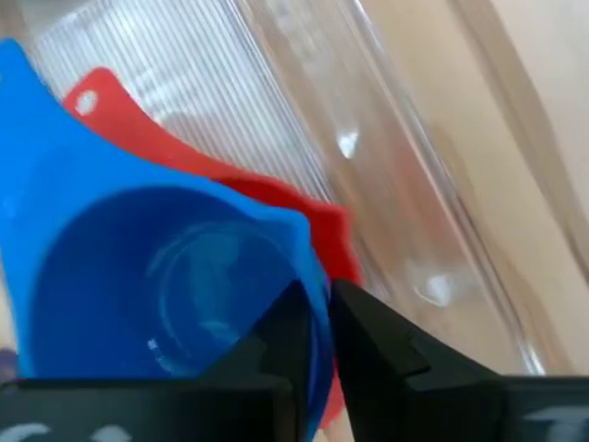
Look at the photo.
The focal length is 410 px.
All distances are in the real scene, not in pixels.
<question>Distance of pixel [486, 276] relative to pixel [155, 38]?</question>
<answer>19.2 centimeters</answer>
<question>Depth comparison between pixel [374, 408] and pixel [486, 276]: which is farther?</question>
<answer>pixel [486, 276]</answer>
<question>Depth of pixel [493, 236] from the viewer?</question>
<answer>18.6 centimeters</answer>
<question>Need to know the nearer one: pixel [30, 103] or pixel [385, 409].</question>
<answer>pixel [385, 409]</answer>
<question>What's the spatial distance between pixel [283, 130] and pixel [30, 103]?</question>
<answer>10.7 centimeters</answer>
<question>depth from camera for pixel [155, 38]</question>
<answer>19.5 centimeters</answer>
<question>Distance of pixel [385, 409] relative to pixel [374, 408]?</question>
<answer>0.6 centimeters</answer>
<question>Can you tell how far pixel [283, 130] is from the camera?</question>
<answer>19.2 centimeters</answer>
